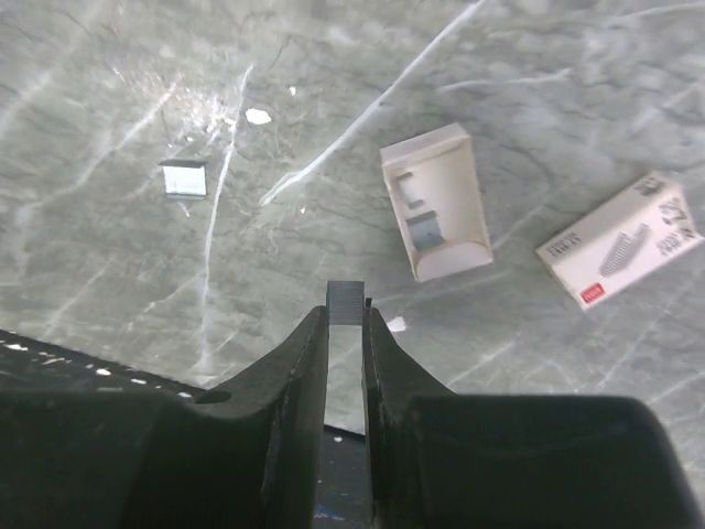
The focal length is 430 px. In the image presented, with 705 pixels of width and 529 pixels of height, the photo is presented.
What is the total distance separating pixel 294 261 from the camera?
0.591 ft

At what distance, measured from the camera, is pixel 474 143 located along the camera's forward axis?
160 mm

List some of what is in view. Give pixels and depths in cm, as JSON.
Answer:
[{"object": "white staple box", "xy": [622, 244], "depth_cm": 16.4}, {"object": "small open white tray", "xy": [435, 203], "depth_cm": 16.1}]

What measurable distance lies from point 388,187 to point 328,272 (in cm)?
4.9

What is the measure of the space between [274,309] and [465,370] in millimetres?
98

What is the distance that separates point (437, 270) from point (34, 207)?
0.16 m

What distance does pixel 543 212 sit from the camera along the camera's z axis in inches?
6.87

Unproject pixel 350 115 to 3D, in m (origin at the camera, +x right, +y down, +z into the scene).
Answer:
(-0.003, -0.052, 0.153)

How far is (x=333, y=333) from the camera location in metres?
0.20

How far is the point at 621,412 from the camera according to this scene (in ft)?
0.11

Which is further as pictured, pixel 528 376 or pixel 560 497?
pixel 528 376

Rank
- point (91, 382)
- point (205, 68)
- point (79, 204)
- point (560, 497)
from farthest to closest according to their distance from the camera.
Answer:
point (91, 382), point (79, 204), point (205, 68), point (560, 497)

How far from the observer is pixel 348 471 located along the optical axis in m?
0.24

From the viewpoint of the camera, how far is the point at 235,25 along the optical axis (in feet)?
0.45

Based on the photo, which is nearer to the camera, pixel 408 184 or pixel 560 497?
pixel 560 497

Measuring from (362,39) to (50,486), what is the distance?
0.474 feet

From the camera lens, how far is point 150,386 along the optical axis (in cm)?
20.9

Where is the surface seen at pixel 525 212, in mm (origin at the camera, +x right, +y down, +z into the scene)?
(67, -20, 174)
